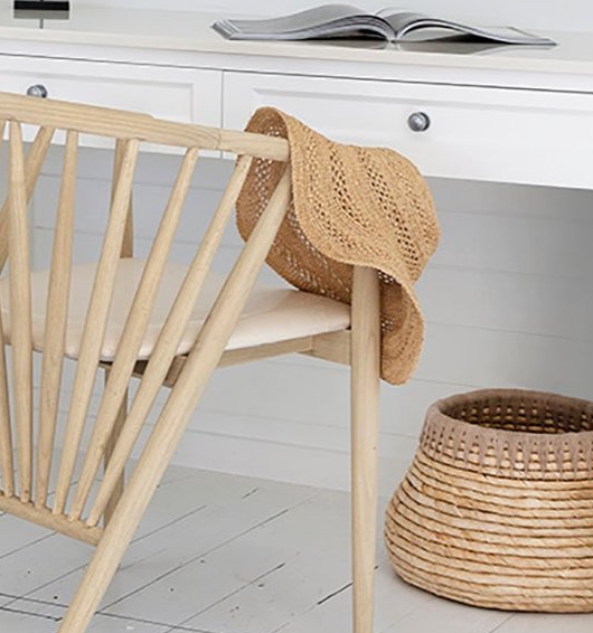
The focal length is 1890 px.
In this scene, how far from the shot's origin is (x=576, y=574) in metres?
2.84

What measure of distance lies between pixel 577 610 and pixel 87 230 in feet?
4.17

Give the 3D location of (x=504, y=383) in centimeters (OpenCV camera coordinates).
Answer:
(37, 12, 334)

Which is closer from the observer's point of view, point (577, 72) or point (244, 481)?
point (577, 72)

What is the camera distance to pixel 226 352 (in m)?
2.56

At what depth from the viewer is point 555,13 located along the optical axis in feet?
10.6

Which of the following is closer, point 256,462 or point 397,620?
point 397,620

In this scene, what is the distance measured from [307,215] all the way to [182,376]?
26 cm

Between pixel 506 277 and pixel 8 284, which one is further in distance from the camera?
pixel 506 277

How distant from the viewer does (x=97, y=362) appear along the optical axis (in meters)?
2.39

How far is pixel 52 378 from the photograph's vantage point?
2426 mm

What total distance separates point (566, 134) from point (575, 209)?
0.54 meters

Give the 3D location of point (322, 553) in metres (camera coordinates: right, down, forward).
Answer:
(0.04, 0.39, 3.12)

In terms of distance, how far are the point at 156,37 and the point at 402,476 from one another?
0.97 m

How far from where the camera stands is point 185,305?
2.38 metres

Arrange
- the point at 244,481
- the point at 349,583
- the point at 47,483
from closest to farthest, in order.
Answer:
1. the point at 47,483
2. the point at 349,583
3. the point at 244,481

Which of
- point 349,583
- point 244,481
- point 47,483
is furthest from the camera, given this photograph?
point 244,481

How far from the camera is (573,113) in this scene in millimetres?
2689

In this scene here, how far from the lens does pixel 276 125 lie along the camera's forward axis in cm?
260

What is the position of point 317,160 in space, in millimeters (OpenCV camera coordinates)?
(27, -202, 2435)

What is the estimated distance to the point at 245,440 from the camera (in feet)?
11.7

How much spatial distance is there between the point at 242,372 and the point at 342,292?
0.87m

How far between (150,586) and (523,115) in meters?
0.92
